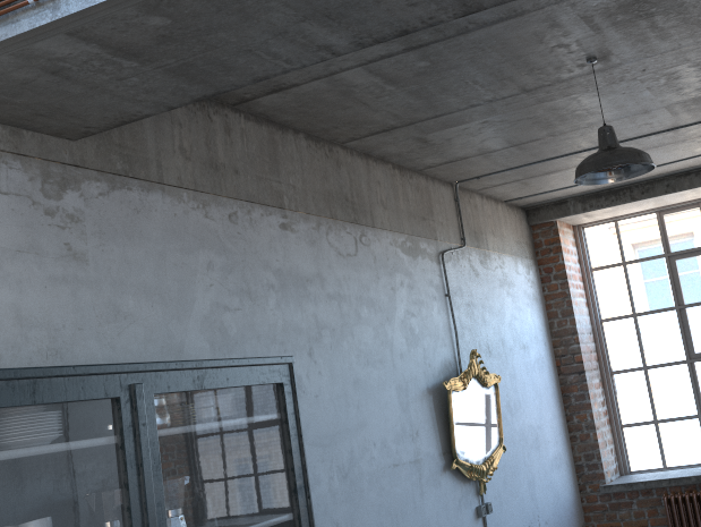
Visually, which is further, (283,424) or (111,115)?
(283,424)

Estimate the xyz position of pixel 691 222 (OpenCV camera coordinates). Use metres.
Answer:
(3.84, -0.46, 11.17)

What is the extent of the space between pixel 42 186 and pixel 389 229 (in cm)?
365

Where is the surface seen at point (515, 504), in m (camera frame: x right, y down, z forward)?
(1.48, 2.14, 9.05)

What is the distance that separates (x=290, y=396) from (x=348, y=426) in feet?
5.74

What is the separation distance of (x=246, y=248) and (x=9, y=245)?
1.83 meters

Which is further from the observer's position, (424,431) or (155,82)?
(424,431)

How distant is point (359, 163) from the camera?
7.55m

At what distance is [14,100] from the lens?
412 cm

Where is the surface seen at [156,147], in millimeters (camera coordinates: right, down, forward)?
(-1028, -616, 5351)

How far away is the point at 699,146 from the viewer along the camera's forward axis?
9247 millimetres

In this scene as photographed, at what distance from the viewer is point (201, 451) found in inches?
168

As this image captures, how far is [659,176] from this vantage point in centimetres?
1043

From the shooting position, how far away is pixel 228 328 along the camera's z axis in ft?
18.5

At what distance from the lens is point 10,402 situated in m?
3.40

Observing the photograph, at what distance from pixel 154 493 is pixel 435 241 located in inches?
197

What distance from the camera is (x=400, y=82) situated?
6.10 meters

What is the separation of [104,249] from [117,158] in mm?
506

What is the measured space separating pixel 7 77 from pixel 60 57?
276 millimetres

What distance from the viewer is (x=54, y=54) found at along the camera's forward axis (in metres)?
3.71

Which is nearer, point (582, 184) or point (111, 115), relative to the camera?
point (111, 115)

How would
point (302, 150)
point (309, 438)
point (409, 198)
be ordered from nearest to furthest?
point (309, 438)
point (302, 150)
point (409, 198)

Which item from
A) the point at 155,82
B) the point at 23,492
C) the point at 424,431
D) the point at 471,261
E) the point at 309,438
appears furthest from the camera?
the point at 471,261
